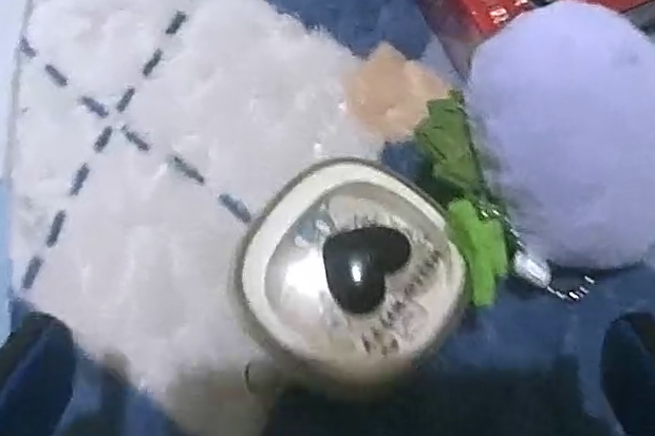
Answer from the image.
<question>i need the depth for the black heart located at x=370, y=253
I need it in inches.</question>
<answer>Roughly 4.6 inches from the viewpoint.</answer>
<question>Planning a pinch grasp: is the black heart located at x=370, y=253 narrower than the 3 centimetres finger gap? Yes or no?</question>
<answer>yes</answer>
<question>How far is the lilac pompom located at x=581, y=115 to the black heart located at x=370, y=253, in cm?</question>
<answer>Around 5.0 centimetres.</answer>
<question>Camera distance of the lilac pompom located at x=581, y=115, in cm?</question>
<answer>The depth is 12.4 centimetres.</answer>
